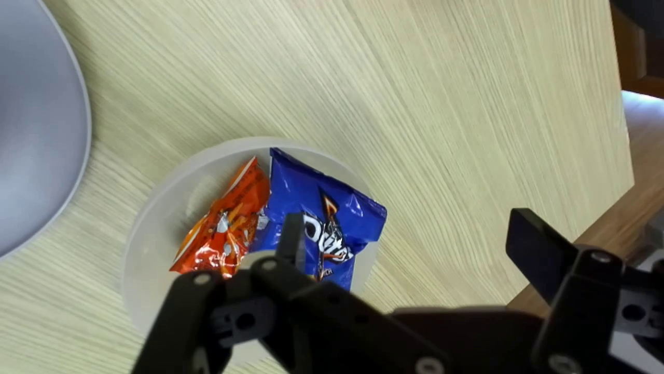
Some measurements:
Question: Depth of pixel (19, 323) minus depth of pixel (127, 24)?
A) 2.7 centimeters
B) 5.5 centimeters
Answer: B

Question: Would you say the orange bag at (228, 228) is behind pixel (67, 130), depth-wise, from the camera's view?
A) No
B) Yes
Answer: B

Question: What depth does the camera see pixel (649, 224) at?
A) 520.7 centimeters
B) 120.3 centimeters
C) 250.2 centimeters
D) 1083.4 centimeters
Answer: C

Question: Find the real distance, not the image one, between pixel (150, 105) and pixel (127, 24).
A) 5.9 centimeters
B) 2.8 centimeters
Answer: A

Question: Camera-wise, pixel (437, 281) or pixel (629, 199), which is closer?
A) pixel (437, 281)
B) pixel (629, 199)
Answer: A

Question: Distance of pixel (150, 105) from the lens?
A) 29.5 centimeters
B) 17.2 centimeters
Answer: A

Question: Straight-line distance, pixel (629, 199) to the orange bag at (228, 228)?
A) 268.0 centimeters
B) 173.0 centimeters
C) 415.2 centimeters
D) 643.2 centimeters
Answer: A

